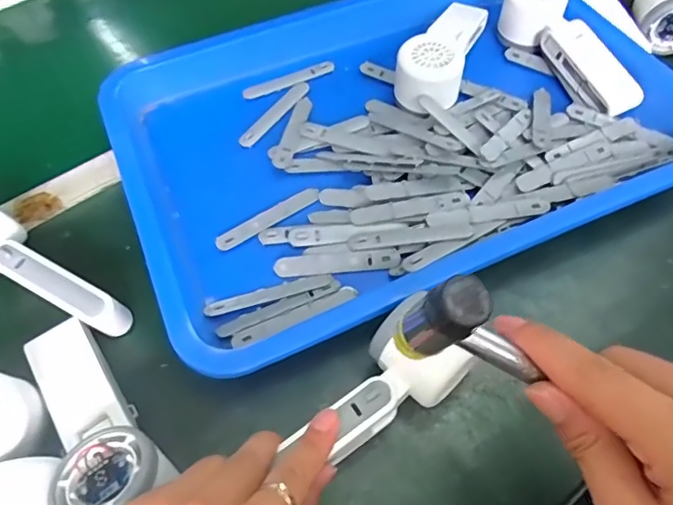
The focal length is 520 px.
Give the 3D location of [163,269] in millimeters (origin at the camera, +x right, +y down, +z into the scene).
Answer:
(-123, 12, 371)

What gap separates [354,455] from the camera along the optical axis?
331mm

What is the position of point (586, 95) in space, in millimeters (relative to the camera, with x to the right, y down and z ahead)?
(231, -145, 484)

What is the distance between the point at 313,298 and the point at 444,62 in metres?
0.231

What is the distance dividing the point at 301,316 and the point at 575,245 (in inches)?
8.64

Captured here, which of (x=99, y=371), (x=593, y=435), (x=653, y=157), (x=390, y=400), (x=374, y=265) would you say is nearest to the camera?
(x=593, y=435)

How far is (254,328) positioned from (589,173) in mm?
295

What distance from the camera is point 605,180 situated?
0.417 m

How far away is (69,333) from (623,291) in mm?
394

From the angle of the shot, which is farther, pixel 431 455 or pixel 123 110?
pixel 123 110

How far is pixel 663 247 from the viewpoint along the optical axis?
1.337ft

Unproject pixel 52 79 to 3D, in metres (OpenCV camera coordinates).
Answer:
(-0.518, -0.315, 0.953)

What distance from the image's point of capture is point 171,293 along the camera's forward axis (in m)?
0.362

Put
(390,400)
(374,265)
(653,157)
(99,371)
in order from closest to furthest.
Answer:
(390,400)
(99,371)
(374,265)
(653,157)

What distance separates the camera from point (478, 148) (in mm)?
442

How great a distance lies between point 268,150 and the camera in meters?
0.462

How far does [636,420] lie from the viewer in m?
0.194

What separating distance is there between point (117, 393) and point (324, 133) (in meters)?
0.269

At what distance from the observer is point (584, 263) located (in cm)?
39.3

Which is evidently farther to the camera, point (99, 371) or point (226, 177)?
point (226, 177)

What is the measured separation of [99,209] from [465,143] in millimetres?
318

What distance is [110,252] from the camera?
0.427 metres

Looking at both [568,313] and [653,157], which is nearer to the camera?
[568,313]
